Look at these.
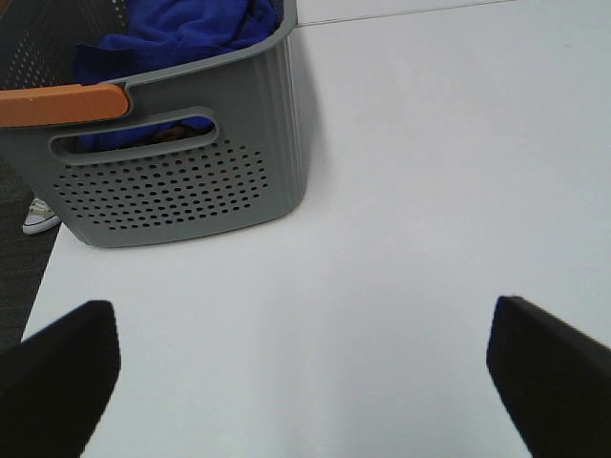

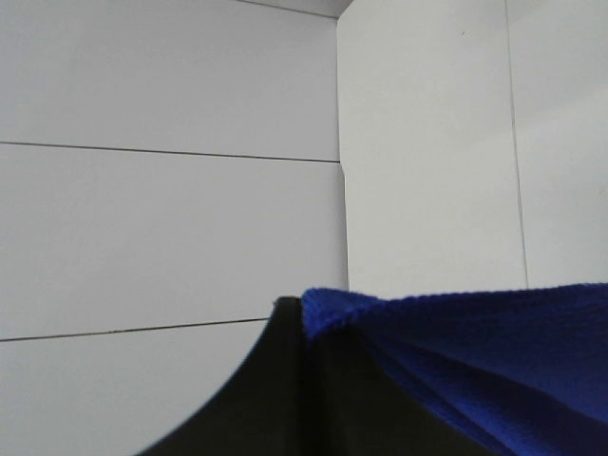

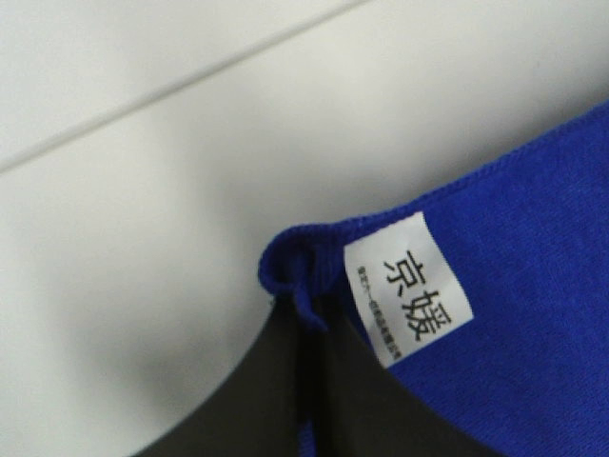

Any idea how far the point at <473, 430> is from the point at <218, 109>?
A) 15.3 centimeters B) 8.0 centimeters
A) 15.3 centimeters
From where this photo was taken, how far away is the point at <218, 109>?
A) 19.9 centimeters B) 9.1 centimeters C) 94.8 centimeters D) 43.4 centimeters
A) 19.9 centimeters
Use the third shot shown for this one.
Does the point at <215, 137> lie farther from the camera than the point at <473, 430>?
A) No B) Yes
B) Yes
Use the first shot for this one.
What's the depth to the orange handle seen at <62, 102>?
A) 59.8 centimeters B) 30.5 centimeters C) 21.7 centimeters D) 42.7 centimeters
B) 30.5 centimeters
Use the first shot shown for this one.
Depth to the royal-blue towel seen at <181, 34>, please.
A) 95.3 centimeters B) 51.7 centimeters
B) 51.7 centimeters
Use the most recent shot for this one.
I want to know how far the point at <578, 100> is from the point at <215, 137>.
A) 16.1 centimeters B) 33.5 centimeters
A) 16.1 centimeters
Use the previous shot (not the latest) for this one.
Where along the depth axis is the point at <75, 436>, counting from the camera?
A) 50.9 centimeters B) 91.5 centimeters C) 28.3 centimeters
B) 91.5 centimeters
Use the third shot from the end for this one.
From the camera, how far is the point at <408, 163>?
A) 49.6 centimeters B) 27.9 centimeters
A) 49.6 centimeters
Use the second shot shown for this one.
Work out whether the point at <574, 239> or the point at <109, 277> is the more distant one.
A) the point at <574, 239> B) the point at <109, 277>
B) the point at <109, 277>
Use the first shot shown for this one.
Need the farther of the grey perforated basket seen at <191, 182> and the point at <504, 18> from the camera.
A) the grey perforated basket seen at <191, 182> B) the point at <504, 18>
B) the point at <504, 18>
